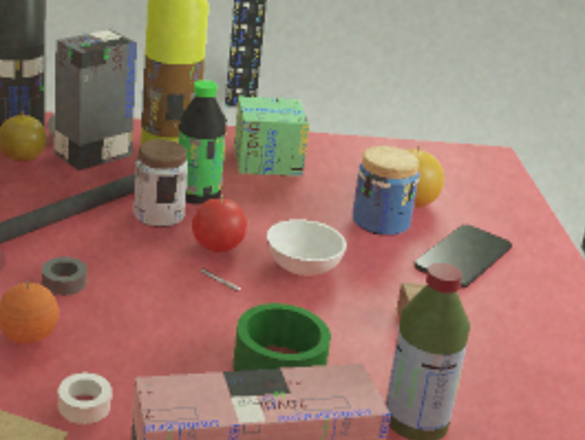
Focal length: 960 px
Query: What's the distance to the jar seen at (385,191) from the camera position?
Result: 1.26 meters
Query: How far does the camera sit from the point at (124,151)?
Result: 1.40 meters
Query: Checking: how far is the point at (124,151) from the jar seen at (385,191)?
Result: 0.40 meters
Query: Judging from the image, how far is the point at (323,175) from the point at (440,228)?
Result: 0.20 meters
